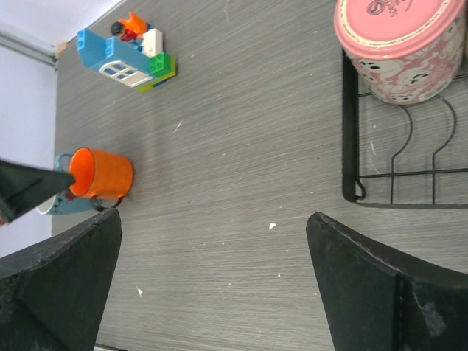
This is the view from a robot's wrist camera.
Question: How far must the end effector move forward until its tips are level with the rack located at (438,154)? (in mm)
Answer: 140 mm more.

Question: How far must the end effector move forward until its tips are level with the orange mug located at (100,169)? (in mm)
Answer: 278 mm more.

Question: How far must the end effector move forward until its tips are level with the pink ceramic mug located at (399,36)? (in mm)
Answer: 136 mm more.

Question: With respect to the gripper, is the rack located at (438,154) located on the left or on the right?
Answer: Right.

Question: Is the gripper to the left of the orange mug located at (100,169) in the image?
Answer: no

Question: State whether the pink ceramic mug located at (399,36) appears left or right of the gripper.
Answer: Right.

